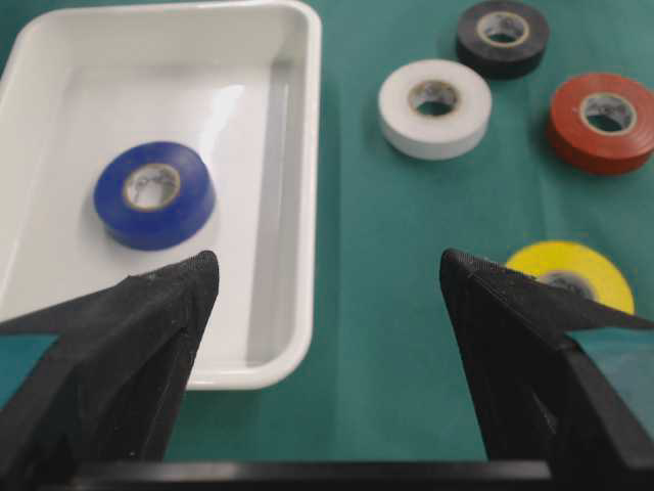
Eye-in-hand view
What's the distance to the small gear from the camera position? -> Can't see any small gear.
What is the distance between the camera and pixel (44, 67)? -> Around 49 cm.
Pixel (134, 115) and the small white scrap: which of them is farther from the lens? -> No small white scrap in this image.
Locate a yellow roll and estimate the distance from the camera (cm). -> (572, 271), 37 cm
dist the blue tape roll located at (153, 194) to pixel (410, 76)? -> Around 20 cm.
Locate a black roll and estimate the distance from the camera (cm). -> (502, 37), 49 cm
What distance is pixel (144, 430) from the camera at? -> Around 12 cm.
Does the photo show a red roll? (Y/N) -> Y.
